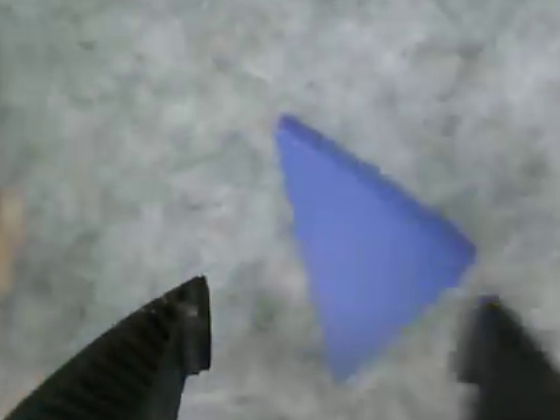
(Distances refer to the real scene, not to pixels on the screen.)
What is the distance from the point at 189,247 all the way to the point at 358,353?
0.052 m

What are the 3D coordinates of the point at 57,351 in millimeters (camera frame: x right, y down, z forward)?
(-68, 44, 182)

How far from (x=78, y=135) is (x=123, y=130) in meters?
0.012

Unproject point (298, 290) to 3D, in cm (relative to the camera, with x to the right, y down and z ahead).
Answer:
(0.5, 2.0, 15.1)

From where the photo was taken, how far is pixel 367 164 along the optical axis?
0.138m

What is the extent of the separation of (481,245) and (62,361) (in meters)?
0.127

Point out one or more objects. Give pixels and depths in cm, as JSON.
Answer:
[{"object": "blue triangle", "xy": [367, 243], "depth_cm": 14.4}]

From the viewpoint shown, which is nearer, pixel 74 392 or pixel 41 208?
pixel 74 392

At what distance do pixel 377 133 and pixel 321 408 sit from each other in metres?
0.082

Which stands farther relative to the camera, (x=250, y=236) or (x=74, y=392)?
(x=250, y=236)

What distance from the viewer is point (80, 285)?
6.56 inches

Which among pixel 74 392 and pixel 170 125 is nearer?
pixel 74 392

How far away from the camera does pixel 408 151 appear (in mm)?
132

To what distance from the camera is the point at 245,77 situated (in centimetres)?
12.9

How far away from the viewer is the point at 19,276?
0.168 meters

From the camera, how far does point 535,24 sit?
0.378 feet

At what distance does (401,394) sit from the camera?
0.164 m

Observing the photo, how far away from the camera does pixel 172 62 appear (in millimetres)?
131
